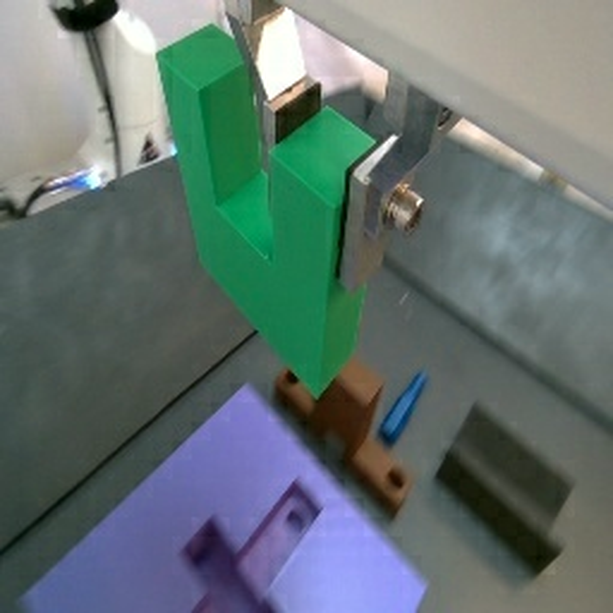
In this picture, how far from the camera is the point at (377, 300), in m? A rough figure will do. Number only. -> 0.61
Report the depth value at the point at (425, 310). Report lengths in m. A rough figure will do. Number only. -> 0.61
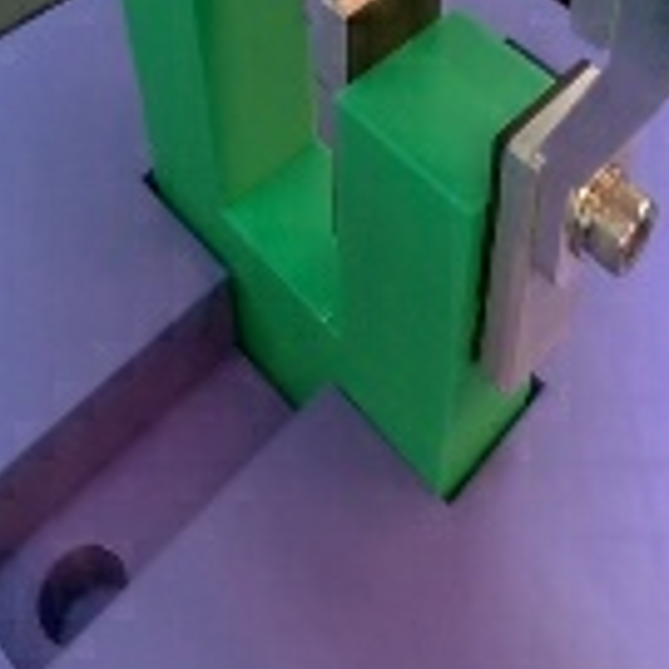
In this picture, how far from the camera is the point at (235, 542), in m? A rough figure will do. Number only. -> 0.15
Report the depth value at the point at (364, 483). Report lengths in m. A rough figure will do. Number only. -> 0.16
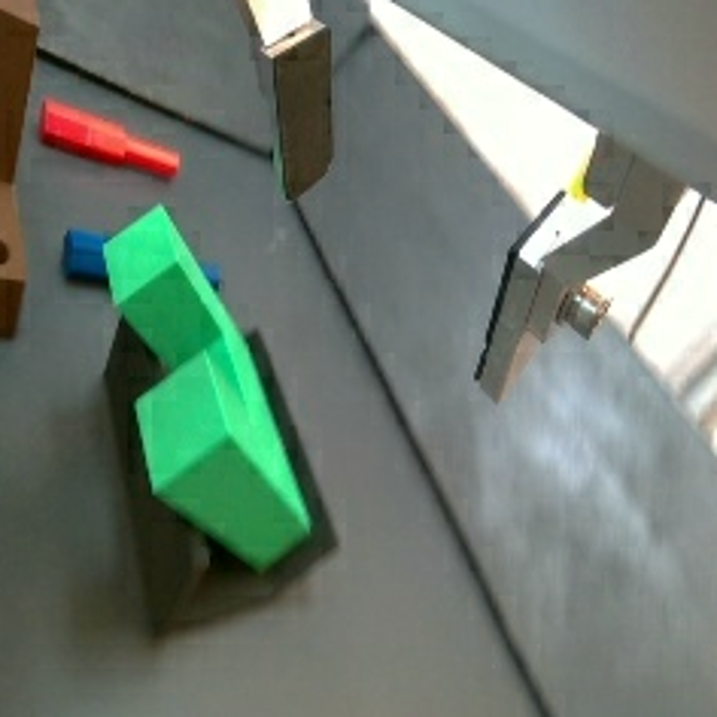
In this picture, how far from the camera is the point at (411, 126), in m? A rough figure will do. Number only. -> 0.55
Report the depth value at the point at (645, 581). Report lengths in m. A rough figure will do. Number only. -> 0.33
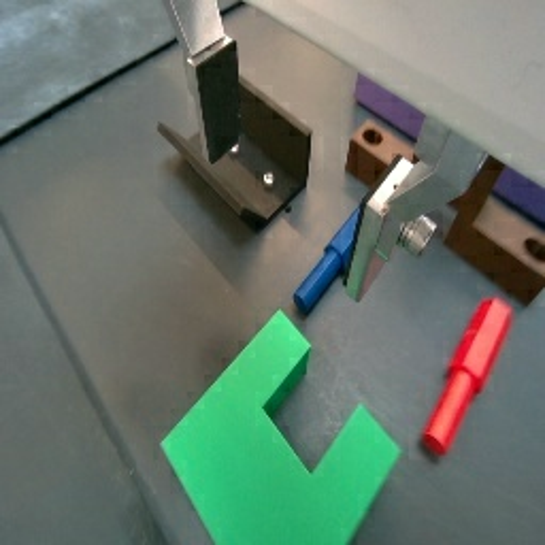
In this picture, how far from the camera is the point at (58, 254), in m? A rough figure will do. Number only. -> 0.29
Report the depth value at the point at (13, 135). Report lengths in m. A rough figure will do. Number only. -> 0.37
